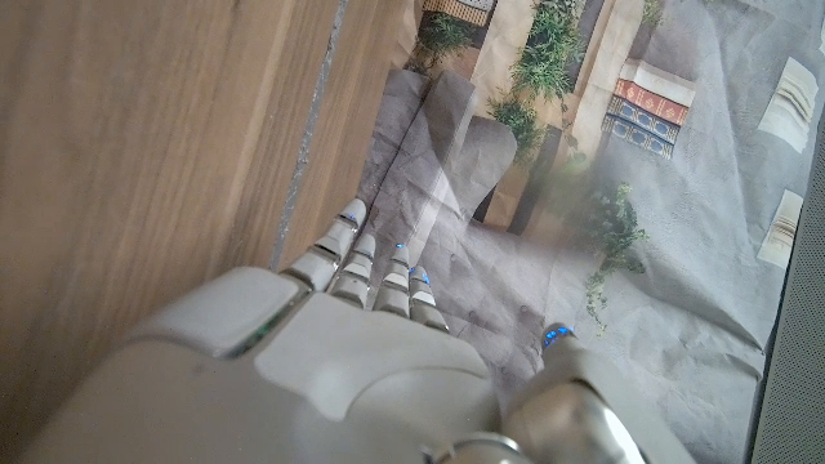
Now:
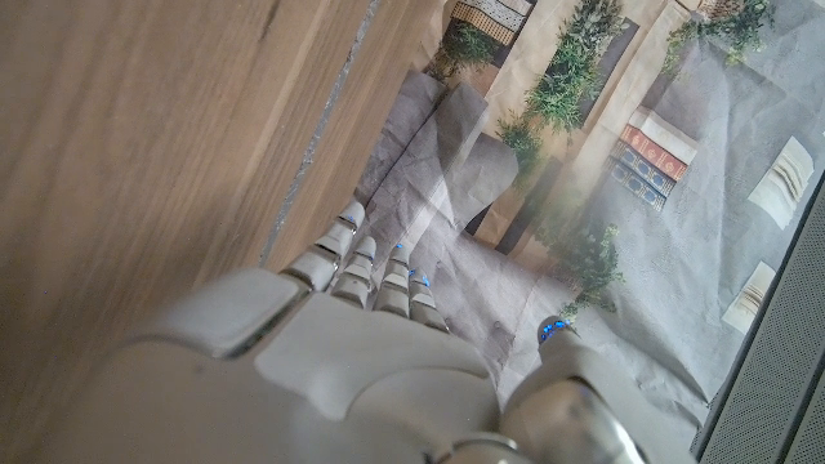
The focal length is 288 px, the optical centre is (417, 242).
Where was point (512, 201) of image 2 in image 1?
[516, 178]
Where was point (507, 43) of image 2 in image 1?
[483, 23]
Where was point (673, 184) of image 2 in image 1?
[678, 129]
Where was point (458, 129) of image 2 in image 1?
[448, 117]
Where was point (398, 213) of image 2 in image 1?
[403, 213]
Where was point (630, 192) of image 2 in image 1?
[636, 146]
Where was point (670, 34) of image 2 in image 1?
out of view
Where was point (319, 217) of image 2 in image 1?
[323, 223]
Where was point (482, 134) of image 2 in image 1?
[474, 117]
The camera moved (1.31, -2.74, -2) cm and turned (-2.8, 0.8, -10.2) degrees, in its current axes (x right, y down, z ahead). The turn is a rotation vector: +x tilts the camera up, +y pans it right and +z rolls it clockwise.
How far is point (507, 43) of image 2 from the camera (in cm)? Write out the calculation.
Match in image 1: (483, 23)
Lens distortion: small, but non-square pixels can throw off triangulation
Depth ≈ 51.9 cm
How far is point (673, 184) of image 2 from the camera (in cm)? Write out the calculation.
Match in image 1: (678, 129)
Lens distortion: small, but non-square pixels can throw off triangulation
Depth ≈ 54.5 cm
